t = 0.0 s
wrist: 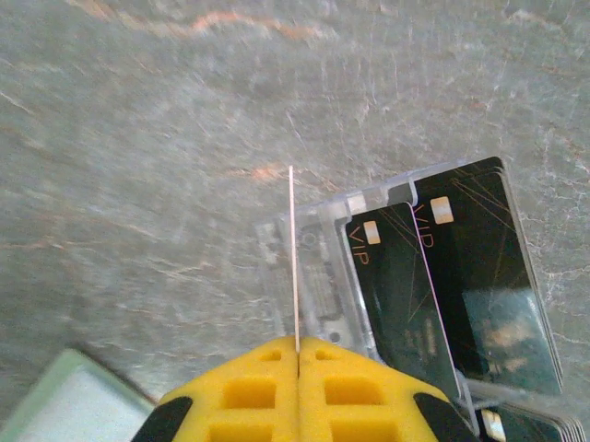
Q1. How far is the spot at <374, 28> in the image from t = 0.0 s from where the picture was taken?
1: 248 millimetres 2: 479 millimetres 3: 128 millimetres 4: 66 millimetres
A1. 1: 248 millimetres

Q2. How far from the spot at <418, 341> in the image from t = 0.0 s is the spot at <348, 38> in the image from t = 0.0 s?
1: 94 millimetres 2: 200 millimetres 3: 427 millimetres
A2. 2: 200 millimetres

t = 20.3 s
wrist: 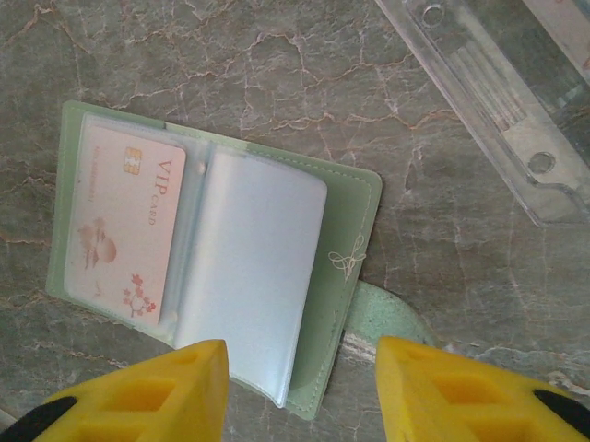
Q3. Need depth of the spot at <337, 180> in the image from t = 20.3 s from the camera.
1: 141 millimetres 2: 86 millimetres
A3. 1: 141 millimetres

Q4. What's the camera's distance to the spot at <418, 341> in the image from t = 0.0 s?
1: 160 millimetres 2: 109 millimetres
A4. 1: 160 millimetres

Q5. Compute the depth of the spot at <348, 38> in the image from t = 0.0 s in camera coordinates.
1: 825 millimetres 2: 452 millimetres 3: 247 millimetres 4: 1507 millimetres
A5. 3: 247 millimetres

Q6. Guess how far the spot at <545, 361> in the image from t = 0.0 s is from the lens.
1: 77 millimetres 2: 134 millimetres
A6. 2: 134 millimetres

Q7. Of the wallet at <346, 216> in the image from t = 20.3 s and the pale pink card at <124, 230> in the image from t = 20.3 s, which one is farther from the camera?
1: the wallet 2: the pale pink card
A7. 2: the pale pink card

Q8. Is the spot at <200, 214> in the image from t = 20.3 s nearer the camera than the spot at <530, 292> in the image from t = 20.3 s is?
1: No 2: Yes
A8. 1: No

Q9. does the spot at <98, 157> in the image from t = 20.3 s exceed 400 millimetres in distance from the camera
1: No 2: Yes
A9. 1: No

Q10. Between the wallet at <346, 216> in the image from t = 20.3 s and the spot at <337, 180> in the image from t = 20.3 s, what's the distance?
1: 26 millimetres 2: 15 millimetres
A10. 2: 15 millimetres

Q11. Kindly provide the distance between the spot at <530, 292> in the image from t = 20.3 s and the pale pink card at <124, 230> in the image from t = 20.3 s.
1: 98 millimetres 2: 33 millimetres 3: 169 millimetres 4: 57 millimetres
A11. 3: 169 millimetres

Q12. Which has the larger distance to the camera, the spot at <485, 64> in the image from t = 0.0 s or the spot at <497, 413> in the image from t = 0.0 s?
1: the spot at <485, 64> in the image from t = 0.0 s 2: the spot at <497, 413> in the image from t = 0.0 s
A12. 1: the spot at <485, 64> in the image from t = 0.0 s

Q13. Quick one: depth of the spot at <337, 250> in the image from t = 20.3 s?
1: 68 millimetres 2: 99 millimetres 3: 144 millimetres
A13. 3: 144 millimetres

